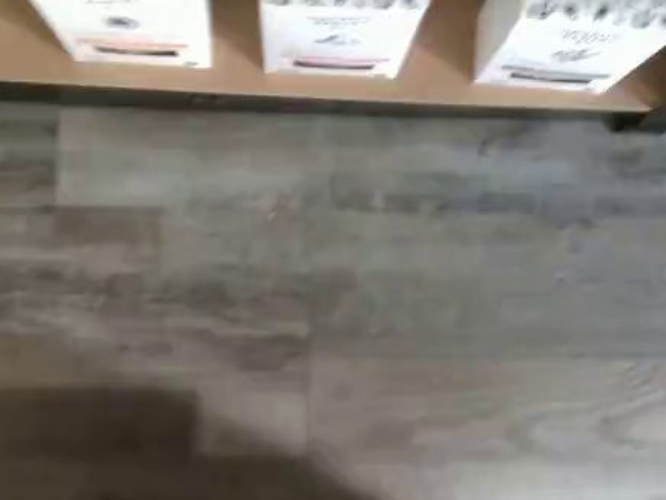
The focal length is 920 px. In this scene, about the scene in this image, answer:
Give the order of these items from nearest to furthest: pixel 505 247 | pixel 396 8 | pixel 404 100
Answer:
1. pixel 396 8
2. pixel 404 100
3. pixel 505 247

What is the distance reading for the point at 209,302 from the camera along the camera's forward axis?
89.4 centimetres

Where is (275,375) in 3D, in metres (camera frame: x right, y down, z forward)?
(-0.056, 0.121, 0.889)

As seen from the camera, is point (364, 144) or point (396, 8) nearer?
point (396, 8)

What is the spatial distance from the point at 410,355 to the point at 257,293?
161 mm

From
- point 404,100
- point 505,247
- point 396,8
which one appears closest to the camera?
point 396,8

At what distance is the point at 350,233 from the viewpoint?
0.908 metres

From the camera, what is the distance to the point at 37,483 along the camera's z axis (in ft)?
2.843

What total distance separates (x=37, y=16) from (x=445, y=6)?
1.208 feet

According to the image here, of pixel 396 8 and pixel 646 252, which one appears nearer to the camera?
pixel 396 8

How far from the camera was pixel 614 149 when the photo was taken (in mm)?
935

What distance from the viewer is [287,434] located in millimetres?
883

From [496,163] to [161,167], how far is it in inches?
13.01

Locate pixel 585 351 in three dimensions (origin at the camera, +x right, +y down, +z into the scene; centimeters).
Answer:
(24.9, 10.1, 91.0)

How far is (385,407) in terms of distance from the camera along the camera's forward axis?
0.891m

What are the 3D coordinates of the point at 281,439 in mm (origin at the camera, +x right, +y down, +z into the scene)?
(-49, 182, 882)

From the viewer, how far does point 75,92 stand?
0.908 meters

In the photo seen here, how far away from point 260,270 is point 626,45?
1.281 ft

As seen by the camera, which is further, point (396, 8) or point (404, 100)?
point (404, 100)

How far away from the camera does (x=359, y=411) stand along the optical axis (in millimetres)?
889

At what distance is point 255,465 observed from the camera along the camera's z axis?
2.882 feet

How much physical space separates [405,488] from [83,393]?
0.321m

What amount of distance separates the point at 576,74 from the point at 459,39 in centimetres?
12.0
